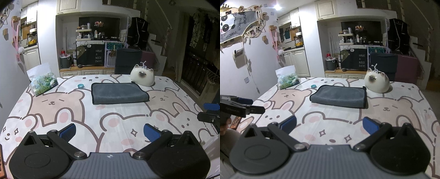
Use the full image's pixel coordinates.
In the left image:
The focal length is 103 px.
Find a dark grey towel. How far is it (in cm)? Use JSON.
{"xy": [119, 93], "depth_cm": 55.2}
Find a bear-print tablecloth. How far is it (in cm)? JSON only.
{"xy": [57, 104], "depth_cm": 46.6}
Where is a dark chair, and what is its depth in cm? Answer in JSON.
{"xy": [128, 60], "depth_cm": 132.1}
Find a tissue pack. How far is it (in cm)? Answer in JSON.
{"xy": [42, 81], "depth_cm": 51.3}
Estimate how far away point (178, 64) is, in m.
2.46
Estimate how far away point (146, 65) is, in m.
2.06
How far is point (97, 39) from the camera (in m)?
1.87
